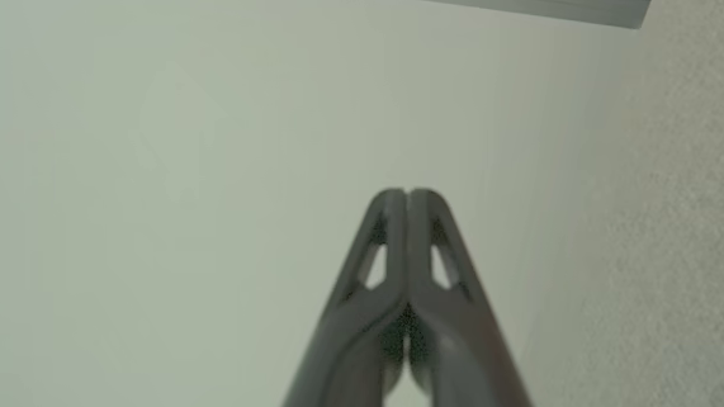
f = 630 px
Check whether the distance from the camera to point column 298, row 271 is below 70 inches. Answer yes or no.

Yes

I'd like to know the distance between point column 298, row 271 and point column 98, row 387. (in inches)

19.7 inches

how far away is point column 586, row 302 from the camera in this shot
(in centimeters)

39.2 centimeters

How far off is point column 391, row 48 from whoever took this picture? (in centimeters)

72.0 centimeters

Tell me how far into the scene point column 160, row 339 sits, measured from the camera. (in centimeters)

108.5 centimeters

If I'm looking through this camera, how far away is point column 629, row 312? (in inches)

12.8 inches

